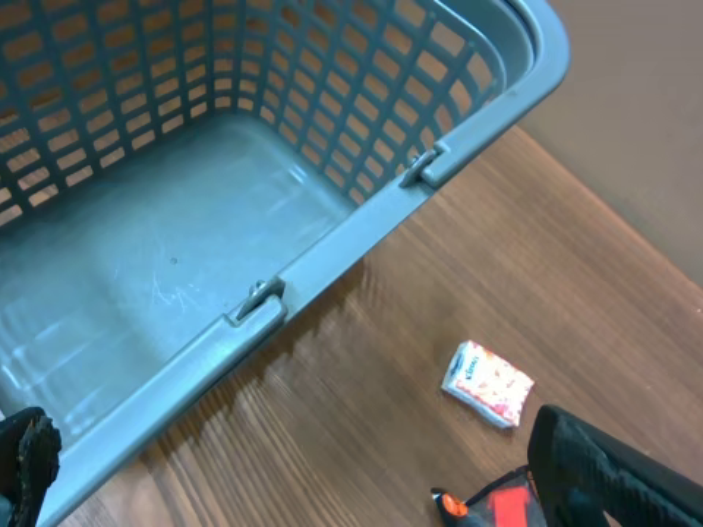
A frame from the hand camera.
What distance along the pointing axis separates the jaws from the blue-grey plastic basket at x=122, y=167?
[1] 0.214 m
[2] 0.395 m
[2]
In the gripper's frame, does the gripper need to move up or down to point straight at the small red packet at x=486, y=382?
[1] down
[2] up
[1]
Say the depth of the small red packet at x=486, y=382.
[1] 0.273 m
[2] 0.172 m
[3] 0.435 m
[3]
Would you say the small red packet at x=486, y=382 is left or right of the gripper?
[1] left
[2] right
[2]
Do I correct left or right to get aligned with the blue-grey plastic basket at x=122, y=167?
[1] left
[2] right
[1]
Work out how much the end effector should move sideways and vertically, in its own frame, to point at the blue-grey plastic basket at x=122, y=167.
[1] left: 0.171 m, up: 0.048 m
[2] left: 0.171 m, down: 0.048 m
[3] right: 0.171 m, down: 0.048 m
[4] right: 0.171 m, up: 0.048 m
[2]
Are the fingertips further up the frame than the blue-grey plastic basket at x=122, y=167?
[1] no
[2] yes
[1]
